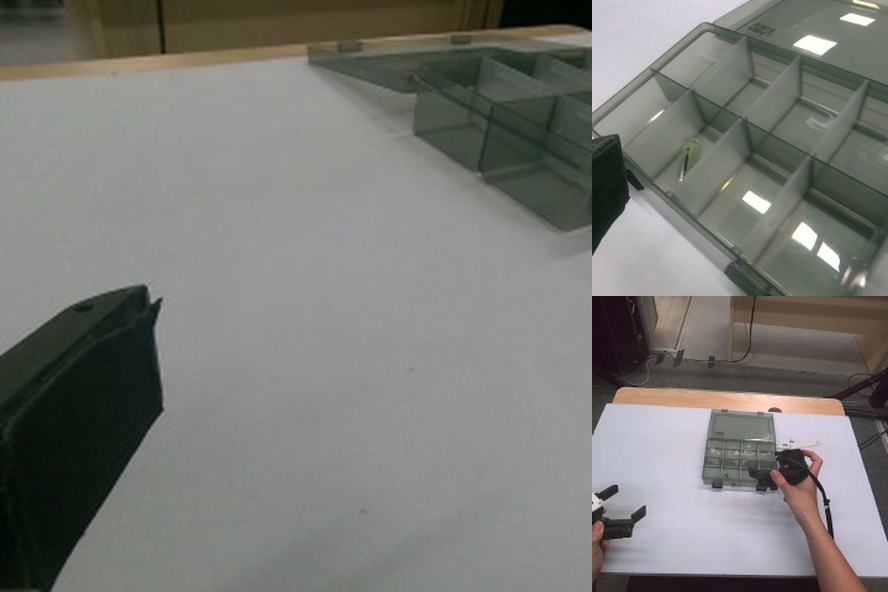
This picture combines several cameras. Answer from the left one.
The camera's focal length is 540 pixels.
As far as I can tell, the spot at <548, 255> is 0.227 m from the camera.
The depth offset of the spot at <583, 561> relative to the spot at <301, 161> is -0.164 m.
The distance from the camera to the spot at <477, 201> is 0.262 m.
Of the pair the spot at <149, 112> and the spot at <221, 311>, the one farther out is the spot at <149, 112>.
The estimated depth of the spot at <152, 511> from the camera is 0.141 m.
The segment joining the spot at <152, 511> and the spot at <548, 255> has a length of 0.187 m.
